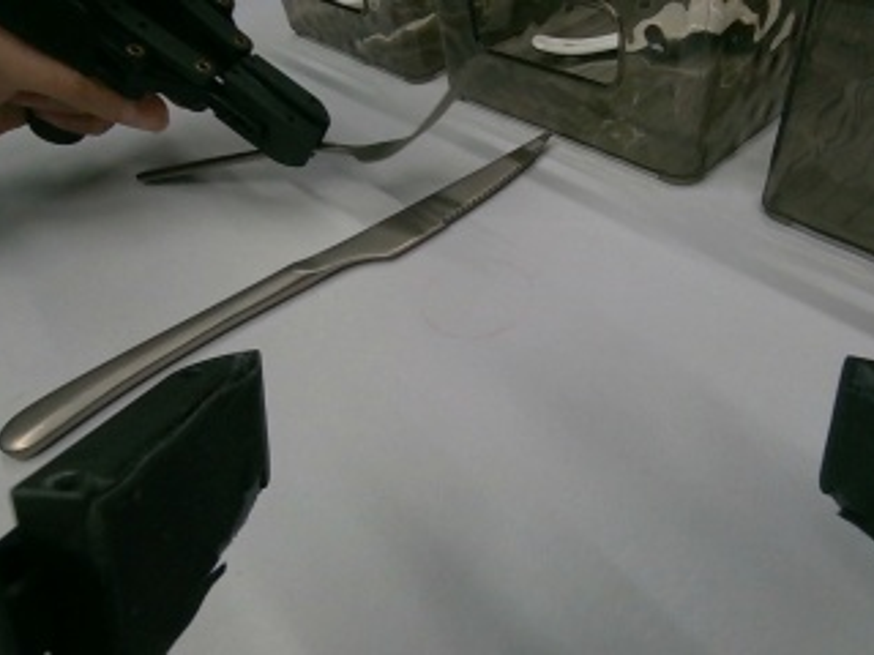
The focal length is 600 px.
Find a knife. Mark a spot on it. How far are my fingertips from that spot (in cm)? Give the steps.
Where the fingertips would meet: at (529, 361), depth ~ 11.2 cm
Knife: at (50, 416), depth ~ 19.0 cm
Ahead = object depth - fingertip depth = 19.0 - 11.2 = 7.8 cm
Right of the fingertips ~ -14.8 cm
Down from the fingertips ~ 2.2 cm
Total distance = sqrt(ahead**2 + right**2 + down**2) = sqrt(7.8**2 + (-14.8)**2 + 2.2**2) = 16.9 cm
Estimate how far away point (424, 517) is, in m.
0.15
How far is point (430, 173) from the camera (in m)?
0.26
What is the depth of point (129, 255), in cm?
25.4
